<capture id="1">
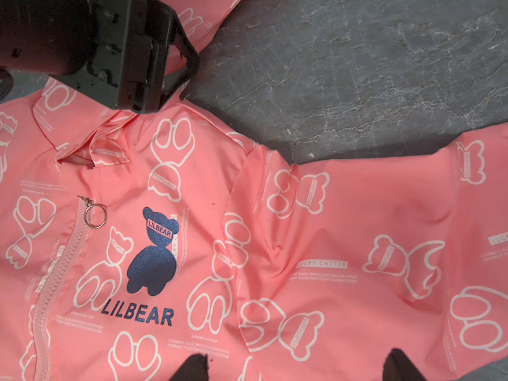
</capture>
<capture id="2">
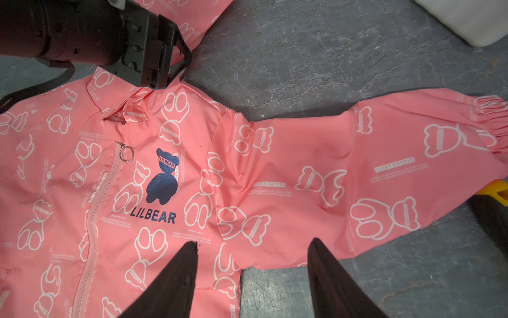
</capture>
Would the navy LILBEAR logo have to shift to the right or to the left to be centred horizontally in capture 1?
right
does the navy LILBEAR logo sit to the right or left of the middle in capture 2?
left
